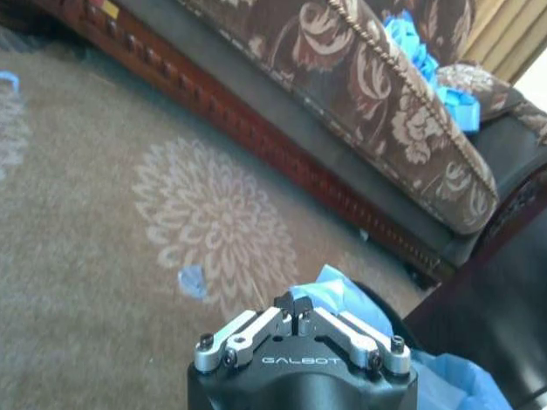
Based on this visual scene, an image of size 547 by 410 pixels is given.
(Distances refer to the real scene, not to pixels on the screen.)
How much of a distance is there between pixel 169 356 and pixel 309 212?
67.4 cm

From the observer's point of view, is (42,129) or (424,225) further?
(424,225)

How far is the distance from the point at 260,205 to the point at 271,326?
688 mm

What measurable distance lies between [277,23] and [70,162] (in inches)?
17.19

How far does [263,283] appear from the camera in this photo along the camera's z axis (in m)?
0.661

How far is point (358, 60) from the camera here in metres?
0.655

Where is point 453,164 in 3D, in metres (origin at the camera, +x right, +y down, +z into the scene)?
(0.564, -0.095, 0.877)

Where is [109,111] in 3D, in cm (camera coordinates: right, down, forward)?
(-36.8, -15.8, 64.4)

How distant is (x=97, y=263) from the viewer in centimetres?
44.2

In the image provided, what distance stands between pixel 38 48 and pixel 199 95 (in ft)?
1.089

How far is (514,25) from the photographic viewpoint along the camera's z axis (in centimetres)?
249.2

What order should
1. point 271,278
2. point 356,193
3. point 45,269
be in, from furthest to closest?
point 356,193 > point 271,278 > point 45,269

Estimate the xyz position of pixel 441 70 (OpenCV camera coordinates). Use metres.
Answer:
(0.754, -0.454, 1.261)

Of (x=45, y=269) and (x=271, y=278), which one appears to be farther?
(x=271, y=278)

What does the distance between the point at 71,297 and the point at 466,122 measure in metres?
1.213

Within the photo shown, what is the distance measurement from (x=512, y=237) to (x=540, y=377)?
0.207 meters

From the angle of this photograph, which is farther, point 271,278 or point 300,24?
point 271,278

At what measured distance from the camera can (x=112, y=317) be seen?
0.414 m

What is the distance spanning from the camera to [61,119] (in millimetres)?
547

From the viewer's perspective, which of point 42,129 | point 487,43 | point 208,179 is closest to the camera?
point 42,129

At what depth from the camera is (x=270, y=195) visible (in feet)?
2.969

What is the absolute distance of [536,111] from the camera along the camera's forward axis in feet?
3.594

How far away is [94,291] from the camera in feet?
1.369
